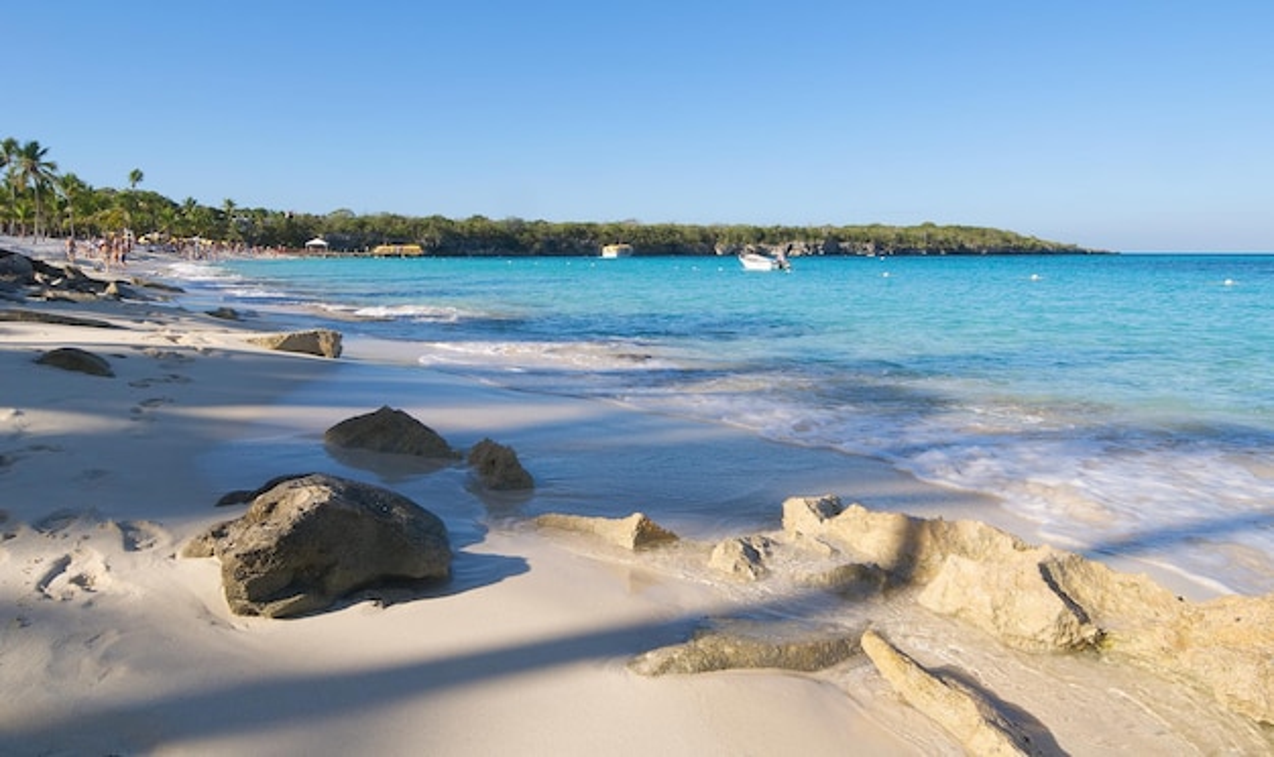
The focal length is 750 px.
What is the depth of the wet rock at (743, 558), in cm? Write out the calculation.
Edge pixels: (708, 557), (769, 557)
Actual size ≈ 31.8 cm
Apparent size = 769 − 708 = 61 px
Depth = focal length × actual size ÷ apparent size = 750 × 31.8 ÷ 61 = 391.0 cm
